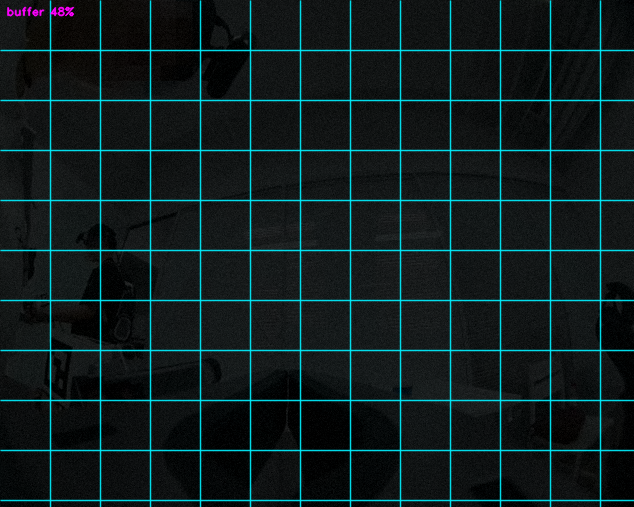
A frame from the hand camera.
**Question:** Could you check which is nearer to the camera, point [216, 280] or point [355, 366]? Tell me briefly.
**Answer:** That's point [355, 366].

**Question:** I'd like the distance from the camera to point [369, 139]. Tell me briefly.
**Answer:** Around 187 cm.

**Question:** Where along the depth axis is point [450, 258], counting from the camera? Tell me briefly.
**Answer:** It's roughly 121 cm from the lens.

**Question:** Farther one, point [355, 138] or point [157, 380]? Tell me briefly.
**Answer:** The more distant is point [355, 138].

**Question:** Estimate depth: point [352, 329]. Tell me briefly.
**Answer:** Roughly 108 cm from the viewpoint.

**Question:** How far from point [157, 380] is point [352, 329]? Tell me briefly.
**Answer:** Best guess: 109 cm.

